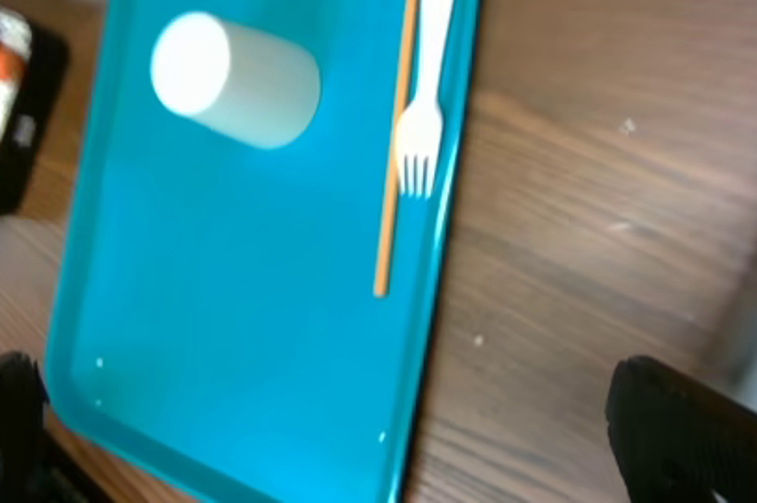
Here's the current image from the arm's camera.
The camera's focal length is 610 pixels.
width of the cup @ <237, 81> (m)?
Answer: 0.061 meters.
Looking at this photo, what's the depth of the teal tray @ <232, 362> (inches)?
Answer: 15.7 inches.
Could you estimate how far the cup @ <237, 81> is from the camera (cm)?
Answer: 33.1 centimeters.
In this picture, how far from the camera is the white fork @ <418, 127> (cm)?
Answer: 34.8 centimeters.
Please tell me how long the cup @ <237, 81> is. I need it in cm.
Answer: 10.2 centimeters.
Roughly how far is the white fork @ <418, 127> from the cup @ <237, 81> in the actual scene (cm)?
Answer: 10.6 centimeters.
